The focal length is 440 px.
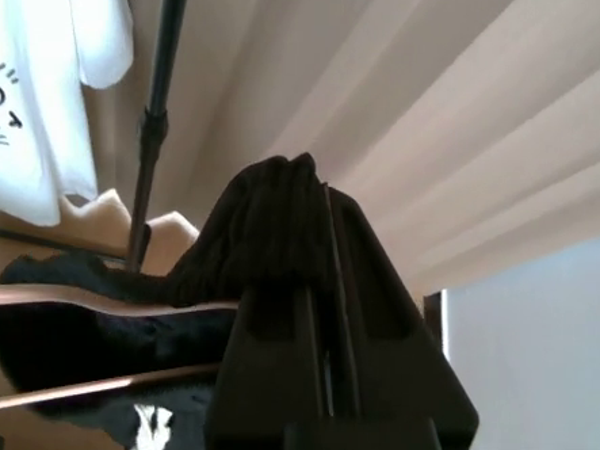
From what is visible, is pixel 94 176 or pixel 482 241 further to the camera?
pixel 482 241

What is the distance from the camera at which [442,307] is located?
148.6 centimetres

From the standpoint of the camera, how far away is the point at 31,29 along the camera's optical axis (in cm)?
49.3

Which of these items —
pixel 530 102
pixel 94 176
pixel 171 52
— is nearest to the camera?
pixel 171 52

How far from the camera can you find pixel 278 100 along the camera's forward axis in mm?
742

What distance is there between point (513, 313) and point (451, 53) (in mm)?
848

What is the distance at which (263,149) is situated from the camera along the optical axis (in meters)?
0.850

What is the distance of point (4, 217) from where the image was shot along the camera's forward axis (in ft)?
3.671

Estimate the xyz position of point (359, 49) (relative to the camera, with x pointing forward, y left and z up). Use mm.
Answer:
(629, -84, 250)

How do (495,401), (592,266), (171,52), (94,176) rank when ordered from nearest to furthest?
1. (171,52)
2. (94,176)
3. (592,266)
4. (495,401)

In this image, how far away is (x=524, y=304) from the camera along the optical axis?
3.881ft

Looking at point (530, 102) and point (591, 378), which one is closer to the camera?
point (530, 102)

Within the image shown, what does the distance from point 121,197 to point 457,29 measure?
93.0 centimetres

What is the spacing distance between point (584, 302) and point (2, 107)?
1.186 meters

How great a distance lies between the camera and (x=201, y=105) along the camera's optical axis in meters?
0.833

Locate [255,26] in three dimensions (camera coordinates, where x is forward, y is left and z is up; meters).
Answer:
(0.663, 0.068, 0.302)

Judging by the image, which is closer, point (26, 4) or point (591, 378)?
point (26, 4)

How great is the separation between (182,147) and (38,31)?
45.9 centimetres

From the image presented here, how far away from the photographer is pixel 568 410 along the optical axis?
1.002 m

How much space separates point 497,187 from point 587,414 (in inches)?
20.66

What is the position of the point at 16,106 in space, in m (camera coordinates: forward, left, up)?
(0.554, 0.370, 0.155)

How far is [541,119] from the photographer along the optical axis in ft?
2.346

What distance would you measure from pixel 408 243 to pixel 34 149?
0.917 meters
